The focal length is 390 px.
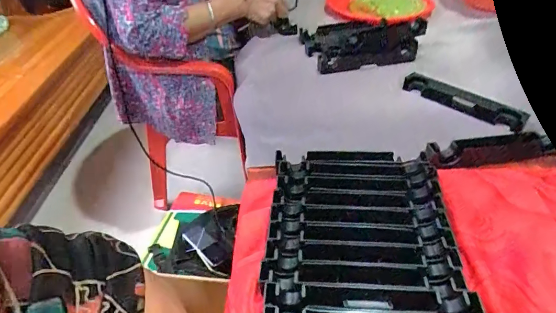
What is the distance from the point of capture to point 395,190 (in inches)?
17.99

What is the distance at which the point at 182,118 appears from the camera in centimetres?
98.1

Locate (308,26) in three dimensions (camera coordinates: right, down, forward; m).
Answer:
(0.083, -0.353, 1.045)

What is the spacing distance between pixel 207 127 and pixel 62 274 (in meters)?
0.808

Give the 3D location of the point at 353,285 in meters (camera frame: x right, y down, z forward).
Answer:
(0.072, 0.124, 0.370)

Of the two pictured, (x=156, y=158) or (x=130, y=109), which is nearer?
(x=130, y=109)

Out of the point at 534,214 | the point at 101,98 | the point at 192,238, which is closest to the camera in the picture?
the point at 534,214

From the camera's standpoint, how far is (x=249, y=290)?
394 mm

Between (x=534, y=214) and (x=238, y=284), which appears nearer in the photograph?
(x=238, y=284)

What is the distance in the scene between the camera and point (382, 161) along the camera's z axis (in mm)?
494

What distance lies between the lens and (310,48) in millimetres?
817

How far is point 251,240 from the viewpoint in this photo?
43.8 cm

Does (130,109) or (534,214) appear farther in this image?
(130,109)

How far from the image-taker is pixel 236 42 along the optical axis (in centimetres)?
91.7

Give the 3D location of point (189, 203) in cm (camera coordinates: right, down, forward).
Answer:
(-25.4, 13.5, 110.9)

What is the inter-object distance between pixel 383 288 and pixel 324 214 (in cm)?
10.4

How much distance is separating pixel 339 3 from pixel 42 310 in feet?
3.351

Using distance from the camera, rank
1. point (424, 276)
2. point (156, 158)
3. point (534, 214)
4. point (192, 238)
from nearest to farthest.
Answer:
point (424, 276) → point (534, 214) → point (192, 238) → point (156, 158)

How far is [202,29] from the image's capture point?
0.881 m

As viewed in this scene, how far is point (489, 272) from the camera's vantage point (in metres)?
0.392

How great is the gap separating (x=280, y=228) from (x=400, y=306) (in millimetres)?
142

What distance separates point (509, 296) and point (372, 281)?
0.135 m

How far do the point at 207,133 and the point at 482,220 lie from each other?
73.0 cm
